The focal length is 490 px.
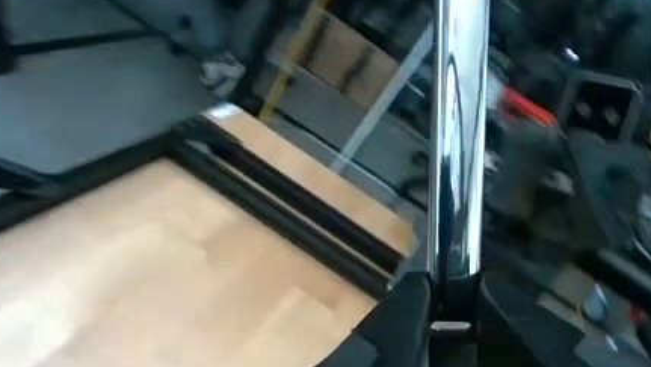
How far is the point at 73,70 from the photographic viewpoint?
219.2cm

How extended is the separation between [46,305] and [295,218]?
250 millimetres

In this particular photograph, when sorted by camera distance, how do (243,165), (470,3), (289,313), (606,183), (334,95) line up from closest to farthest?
(470,3), (606,183), (289,313), (243,165), (334,95)

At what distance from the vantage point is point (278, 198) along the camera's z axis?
0.568 metres

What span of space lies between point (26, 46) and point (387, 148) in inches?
65.80

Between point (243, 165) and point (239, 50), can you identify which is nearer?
point (243, 165)

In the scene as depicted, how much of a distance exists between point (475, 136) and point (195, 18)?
9.157 feet

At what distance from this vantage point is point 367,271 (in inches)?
20.88

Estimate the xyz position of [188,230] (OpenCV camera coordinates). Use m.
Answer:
(-0.129, 0.046, 0.486)

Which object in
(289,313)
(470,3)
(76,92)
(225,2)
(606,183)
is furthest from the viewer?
(225,2)

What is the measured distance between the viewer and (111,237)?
441 mm

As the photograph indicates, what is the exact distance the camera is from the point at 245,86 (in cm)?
242.6

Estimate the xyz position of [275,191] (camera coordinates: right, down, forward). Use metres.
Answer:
(-0.055, 0.009, 0.574)

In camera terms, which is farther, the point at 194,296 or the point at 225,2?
the point at 225,2

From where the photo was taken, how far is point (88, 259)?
41.5 cm

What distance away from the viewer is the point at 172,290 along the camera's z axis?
424 mm

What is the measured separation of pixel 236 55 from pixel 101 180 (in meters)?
2.092

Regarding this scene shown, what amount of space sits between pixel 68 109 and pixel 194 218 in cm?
170.5

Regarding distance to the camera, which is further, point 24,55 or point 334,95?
point 334,95

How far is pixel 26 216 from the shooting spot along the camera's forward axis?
419mm

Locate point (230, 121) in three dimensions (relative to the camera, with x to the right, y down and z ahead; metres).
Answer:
(-0.121, -0.080, 0.666)

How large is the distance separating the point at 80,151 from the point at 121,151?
1.451m

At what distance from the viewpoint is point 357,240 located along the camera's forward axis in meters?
0.563
